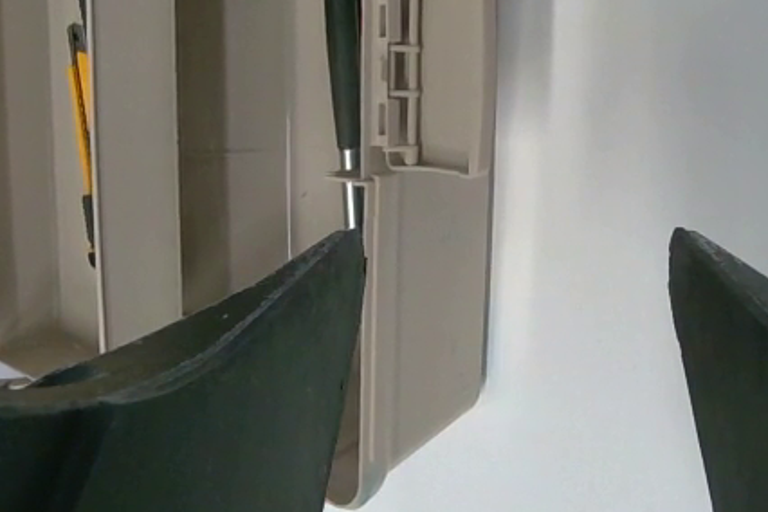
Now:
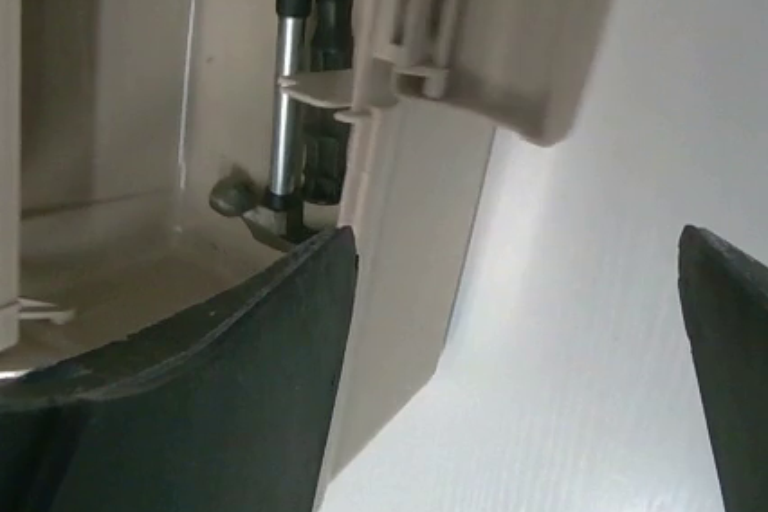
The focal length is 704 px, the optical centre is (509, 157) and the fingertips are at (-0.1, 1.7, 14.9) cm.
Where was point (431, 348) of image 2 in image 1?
[472, 374]
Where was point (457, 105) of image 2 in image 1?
[427, 167]
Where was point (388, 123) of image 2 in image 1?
[388, 185]
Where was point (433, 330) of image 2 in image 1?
[470, 357]
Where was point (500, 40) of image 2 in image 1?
[443, 125]
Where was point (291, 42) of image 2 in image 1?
[349, 167]
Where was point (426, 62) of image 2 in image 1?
[402, 143]
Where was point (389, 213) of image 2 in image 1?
[405, 249]
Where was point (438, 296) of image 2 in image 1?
[467, 327]
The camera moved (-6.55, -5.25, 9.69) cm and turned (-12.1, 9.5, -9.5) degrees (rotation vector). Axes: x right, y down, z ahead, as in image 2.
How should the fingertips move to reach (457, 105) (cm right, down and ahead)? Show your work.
Same point in image 1: (427, 167)
Lens distortion: small
Without the rotation = (427, 167) rotated by (12.1, -9.5, 9.5) degrees = (314, -10)
Disparity in x = 314 - 457 = -143 px
Pixels from centre = 314 - 509 = -195 px
Depth = (focal length · move right - pixels from centre · move ahead) / disparity = (704 · (-6.55) - (-195) · 9.69) / (-143) = (-4611.2 - (-1889.55)) / (-143) = -2721.65 / (-143) = 19.0 cm
Right of the camera = (x - centre x) · depth / focal length = (457 - 509) · 19.0 / 704 = -1.4 cm
Down from the camera = (y - centre y) · depth / focal length = (105 - 157) · 19.0 / 704 = -1.4 cm
Offset = (right, down, depth) - fingertips = (-1.4, -1.4, 19.0) - (-0.1, 1.7, 14.9) = (-1.3, -3.1, 4.1) cm
Between the fingers? no
